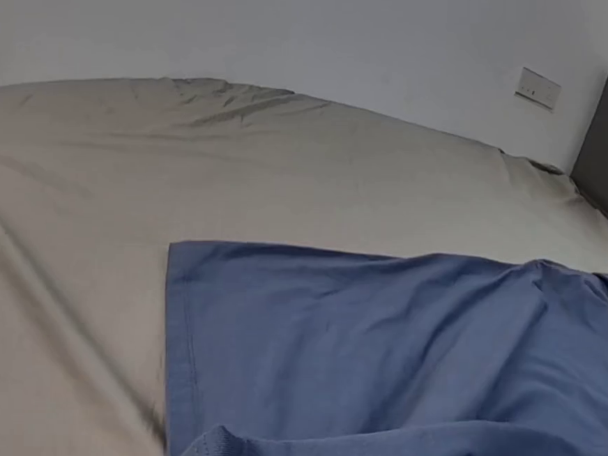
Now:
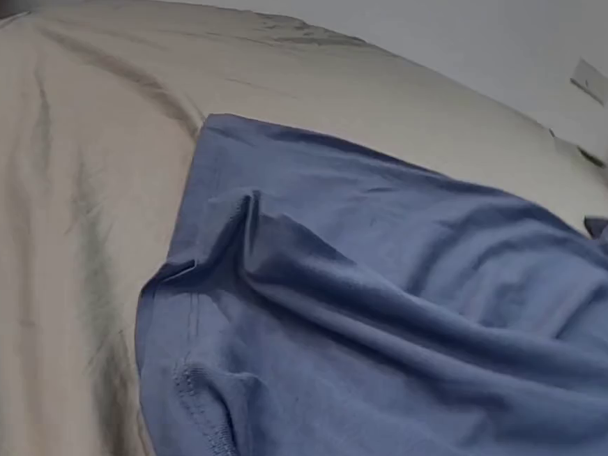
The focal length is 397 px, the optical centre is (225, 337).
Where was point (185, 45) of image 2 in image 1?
[84, 170]
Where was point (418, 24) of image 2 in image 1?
[347, 63]
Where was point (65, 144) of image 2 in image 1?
out of view
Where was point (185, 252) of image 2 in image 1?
out of view
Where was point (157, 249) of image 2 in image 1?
out of view
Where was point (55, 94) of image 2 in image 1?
out of view
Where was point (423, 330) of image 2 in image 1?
out of view
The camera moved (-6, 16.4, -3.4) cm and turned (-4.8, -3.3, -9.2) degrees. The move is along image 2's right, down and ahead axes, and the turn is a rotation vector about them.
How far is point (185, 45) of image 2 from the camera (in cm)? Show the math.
In image 1: (84, 170)
Lens distortion: too large to triangulate
Estimated depth ≈ 52.0 cm
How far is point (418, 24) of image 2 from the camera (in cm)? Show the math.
In image 1: (347, 63)
Lens distortion: too large to triangulate
Estimated depth ≈ 85.4 cm
